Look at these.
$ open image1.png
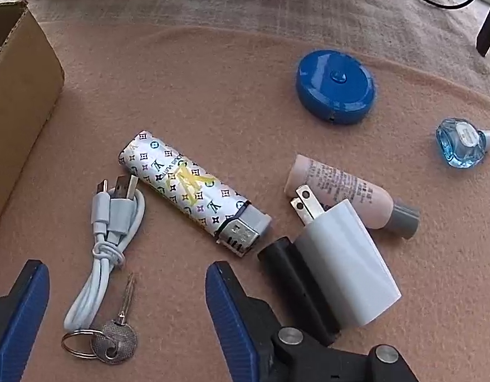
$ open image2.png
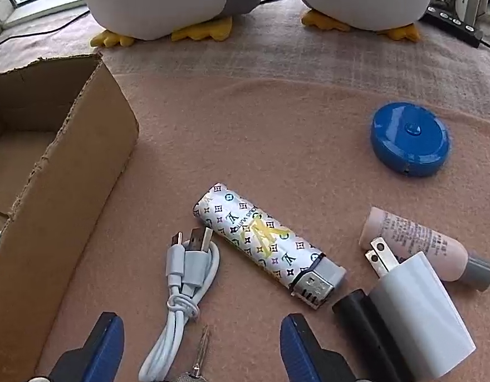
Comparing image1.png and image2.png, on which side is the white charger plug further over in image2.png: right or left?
right
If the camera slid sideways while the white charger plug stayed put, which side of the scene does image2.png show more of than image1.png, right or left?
left
